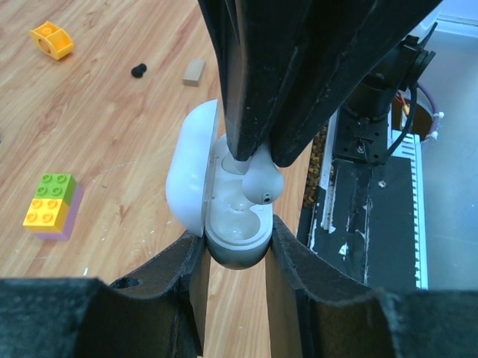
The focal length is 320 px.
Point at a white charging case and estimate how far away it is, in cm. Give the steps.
Position in the image: (213, 210)
Edge pixels: (181, 130), (251, 266)
Apparent size = sqrt((251 - 181)^2 + (266 - 130)^2) = 153 px
Real size ≈ 5.5 cm
Distance from the camera = focal length * real size / apparent size = 320 * 5.5 / 153 = 11.5 cm
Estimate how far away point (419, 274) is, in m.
0.347
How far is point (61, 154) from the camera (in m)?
0.419
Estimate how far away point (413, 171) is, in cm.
42.1
